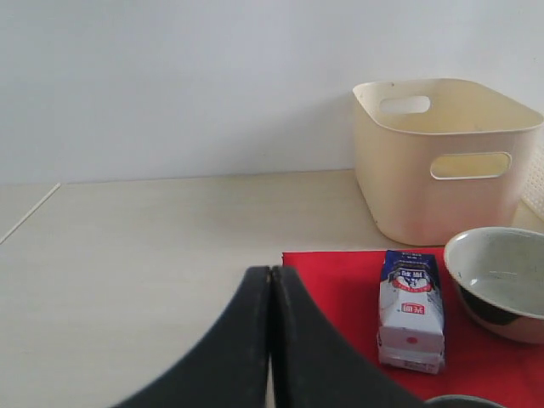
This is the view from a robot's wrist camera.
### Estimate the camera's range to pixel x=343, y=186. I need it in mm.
The camera is 661 millimetres from pixel x=343, y=186.

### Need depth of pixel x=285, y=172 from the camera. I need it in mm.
Around 719 millimetres.

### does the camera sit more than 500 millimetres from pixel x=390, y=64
Yes.

